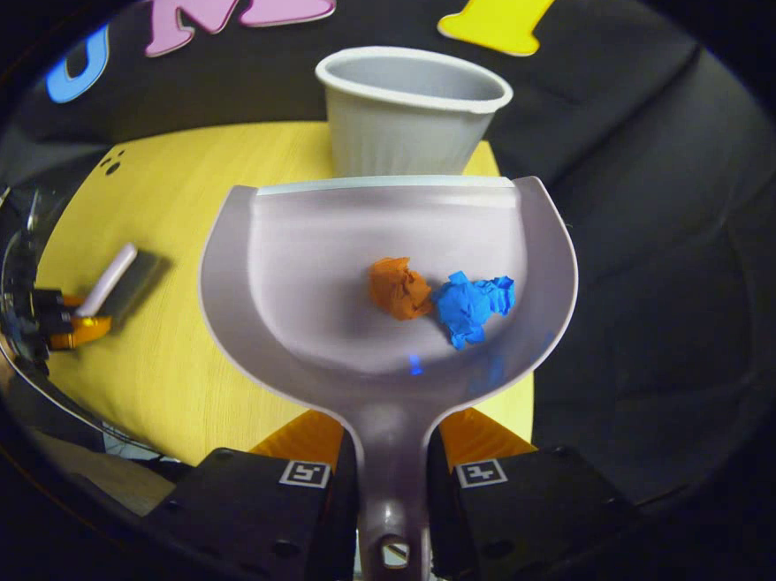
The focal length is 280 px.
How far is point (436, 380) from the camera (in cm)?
13.7
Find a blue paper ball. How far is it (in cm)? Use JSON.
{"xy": [471, 305], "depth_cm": 14.5}
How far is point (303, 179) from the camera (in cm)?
44.1
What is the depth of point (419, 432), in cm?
9.7
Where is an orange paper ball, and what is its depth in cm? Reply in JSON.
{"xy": [398, 287], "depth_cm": 15.7}
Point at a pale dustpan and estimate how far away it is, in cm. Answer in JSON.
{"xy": [318, 298], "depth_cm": 16.0}
